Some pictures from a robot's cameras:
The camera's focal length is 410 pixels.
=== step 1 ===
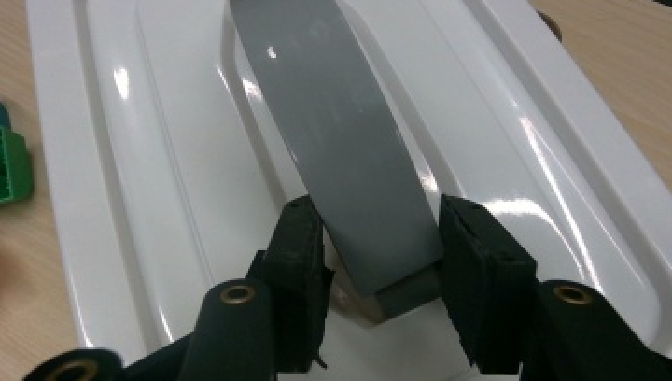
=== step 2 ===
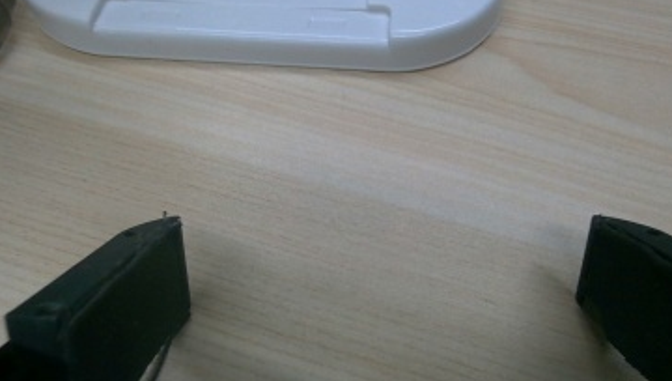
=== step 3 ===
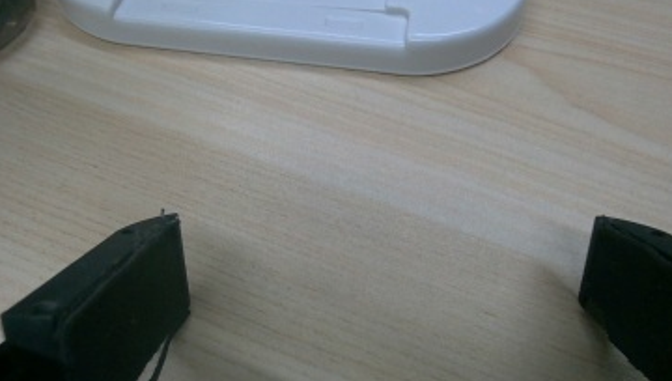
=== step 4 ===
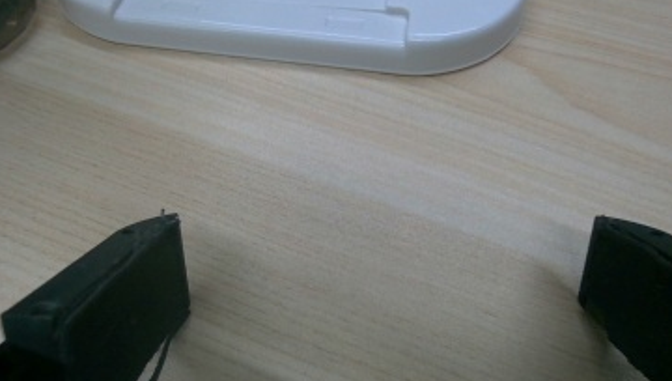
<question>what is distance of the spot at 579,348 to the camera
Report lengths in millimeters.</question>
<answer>About 90 millimeters</answer>
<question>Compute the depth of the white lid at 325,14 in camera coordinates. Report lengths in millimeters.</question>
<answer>About 130 millimeters</answer>
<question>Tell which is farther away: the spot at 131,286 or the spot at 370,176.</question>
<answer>The spot at 370,176</answer>
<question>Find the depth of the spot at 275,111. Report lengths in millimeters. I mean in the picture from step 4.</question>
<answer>About 126 millimeters</answer>
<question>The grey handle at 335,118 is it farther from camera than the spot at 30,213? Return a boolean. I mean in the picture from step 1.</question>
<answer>False</answer>
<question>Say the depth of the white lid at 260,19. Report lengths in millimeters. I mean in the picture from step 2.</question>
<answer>About 131 millimeters</answer>
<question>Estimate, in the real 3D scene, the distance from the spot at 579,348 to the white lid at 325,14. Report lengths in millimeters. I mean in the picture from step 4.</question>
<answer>About 117 millimeters</answer>
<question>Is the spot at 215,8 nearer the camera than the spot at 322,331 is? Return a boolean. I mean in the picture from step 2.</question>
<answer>False</answer>
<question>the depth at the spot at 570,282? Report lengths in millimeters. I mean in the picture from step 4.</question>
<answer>About 97 millimeters</answer>
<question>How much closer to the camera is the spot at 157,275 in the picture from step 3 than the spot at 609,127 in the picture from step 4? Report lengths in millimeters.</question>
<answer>46 millimeters</answer>
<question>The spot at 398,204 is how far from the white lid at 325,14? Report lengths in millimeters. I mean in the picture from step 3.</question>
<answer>About 67 millimeters</answer>
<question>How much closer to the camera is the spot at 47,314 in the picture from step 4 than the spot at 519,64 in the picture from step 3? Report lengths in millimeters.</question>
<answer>80 millimeters</answer>
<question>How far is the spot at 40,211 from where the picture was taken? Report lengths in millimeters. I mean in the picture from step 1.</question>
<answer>About 261 millimeters</answer>
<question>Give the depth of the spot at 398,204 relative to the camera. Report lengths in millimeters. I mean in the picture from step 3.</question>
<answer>About 109 millimeters</answer>
